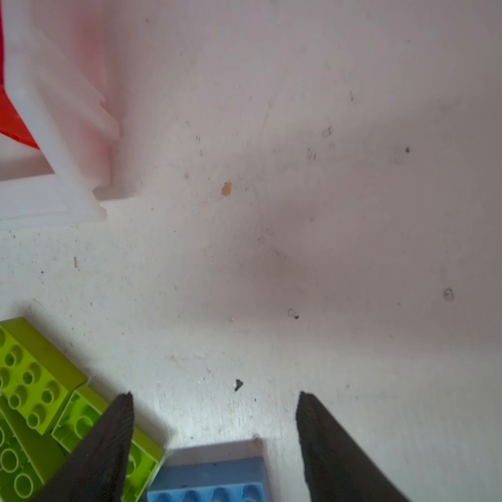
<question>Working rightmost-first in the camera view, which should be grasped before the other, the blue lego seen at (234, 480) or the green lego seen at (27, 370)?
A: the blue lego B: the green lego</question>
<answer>A: the blue lego</answer>
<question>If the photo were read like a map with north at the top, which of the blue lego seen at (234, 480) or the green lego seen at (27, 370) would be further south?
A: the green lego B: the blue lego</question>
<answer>B: the blue lego</answer>
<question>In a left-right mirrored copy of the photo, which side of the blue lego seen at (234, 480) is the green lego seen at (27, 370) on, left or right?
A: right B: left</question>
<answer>A: right</answer>
